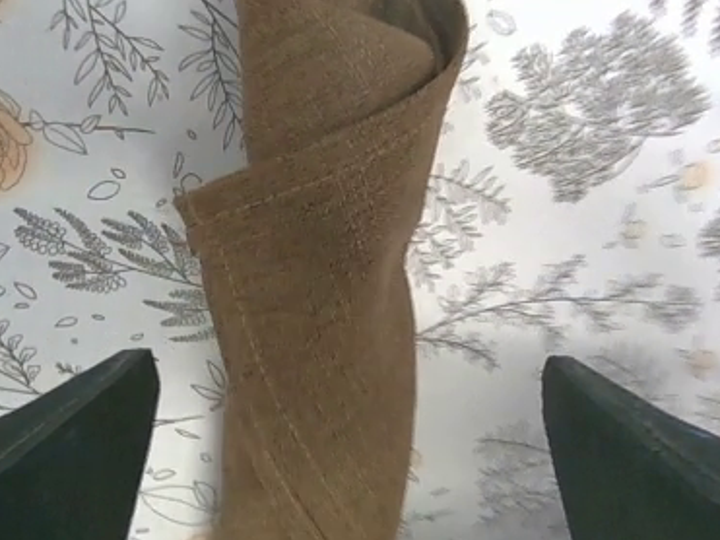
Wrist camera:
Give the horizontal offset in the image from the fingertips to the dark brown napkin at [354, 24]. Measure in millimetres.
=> Roughly 1 mm right.
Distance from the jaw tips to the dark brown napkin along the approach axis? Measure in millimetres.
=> It's 65 mm.
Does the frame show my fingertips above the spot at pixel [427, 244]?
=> No.
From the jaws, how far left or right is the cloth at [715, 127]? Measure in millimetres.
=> 121 mm right or so.
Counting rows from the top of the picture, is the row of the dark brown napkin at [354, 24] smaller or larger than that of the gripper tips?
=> The row number is smaller for the dark brown napkin at [354, 24].
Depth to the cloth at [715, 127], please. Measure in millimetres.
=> Looks like 251 mm.
